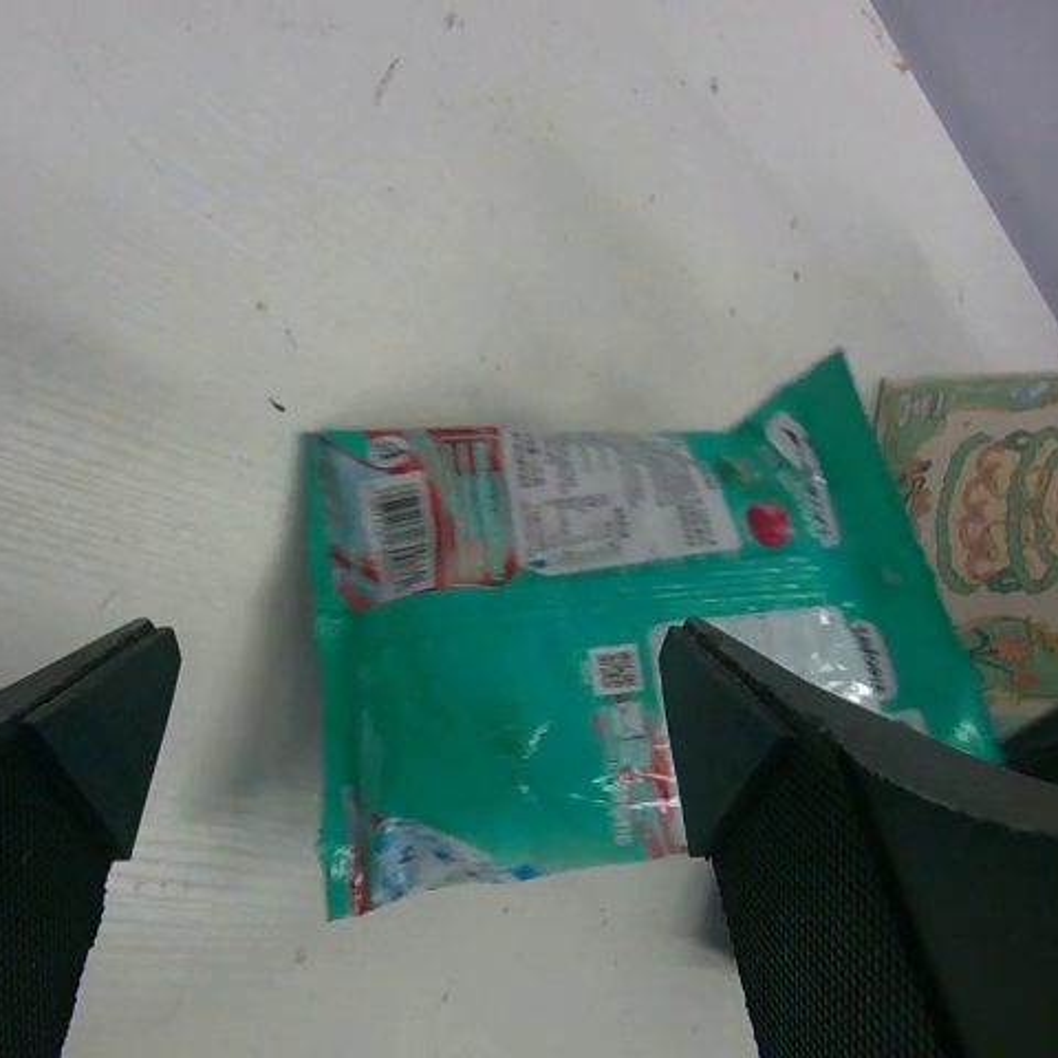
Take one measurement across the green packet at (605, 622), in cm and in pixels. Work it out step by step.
True size: about 16.6 cm
Opposite edges: (323, 675), (923, 563)
Size in pixels = sqrt((923 - 323)^2 + (675 - 563)^2) = 610 px
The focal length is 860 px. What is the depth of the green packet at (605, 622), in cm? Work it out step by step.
Distance from the camera = focal length * true size / size in pixels = 860 * 16.6 / 610 = 23.4 cm
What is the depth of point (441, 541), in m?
0.236
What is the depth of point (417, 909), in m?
0.280
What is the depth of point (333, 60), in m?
0.262
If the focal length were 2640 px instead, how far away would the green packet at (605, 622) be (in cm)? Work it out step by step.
Distance from the camera = focal length * true size / size in pixels = 2640 * 16.6 / 610 = 71.8 cm
